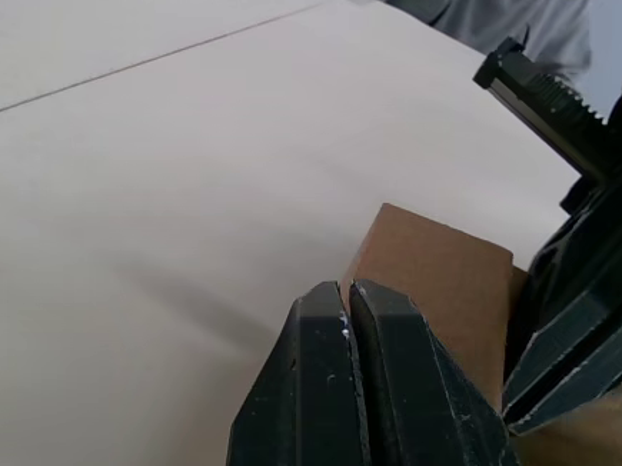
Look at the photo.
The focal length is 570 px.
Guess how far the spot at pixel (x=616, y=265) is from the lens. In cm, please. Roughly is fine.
approximately 11cm

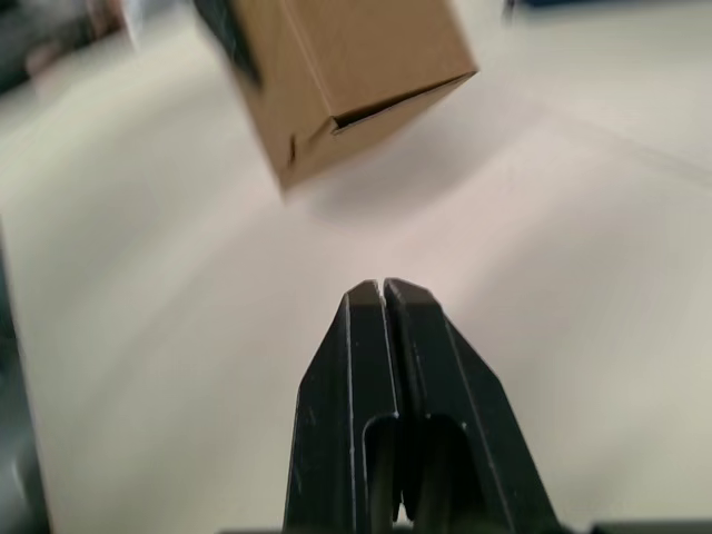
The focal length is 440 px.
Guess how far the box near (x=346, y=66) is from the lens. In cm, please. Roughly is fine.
approximately 15cm

